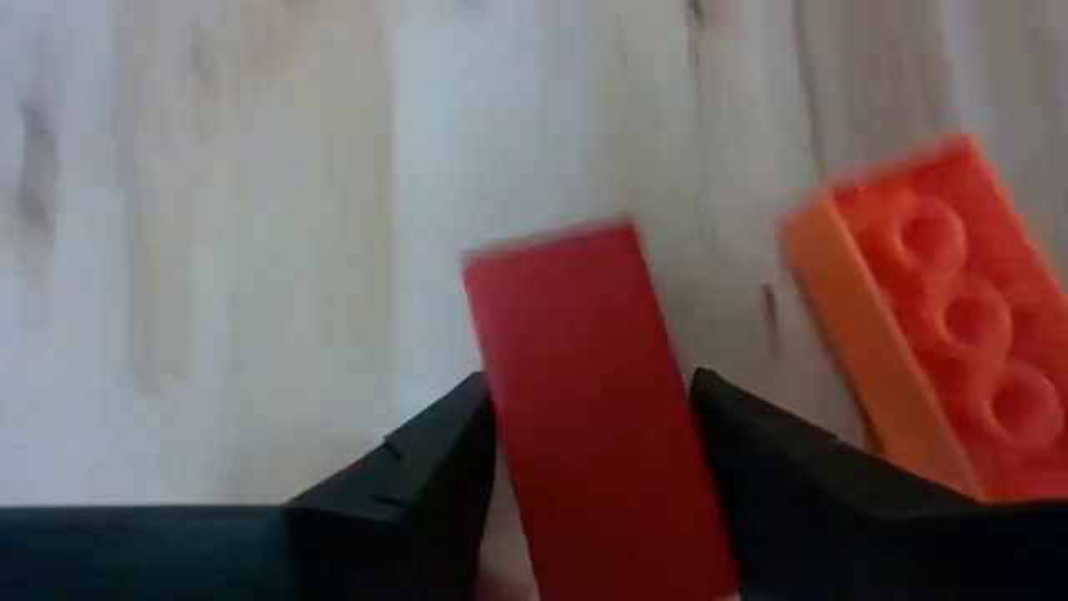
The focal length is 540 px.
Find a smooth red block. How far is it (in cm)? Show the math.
Pixel: (594, 418)
Opposite edges: (504, 448), (687, 401)
Size in pixels = sqrt((687 - 504)^2 + (448 - 401)^2) = 189 px
True size ≈ 2.9 cm
Depth = focal length * true size / size in pixels = 540 * 2.9 / 189 = 8.3 cm
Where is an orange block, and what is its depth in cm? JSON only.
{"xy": [937, 294], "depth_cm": 9.7}
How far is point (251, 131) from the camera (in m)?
0.125
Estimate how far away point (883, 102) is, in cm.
12.7
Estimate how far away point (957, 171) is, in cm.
10.0
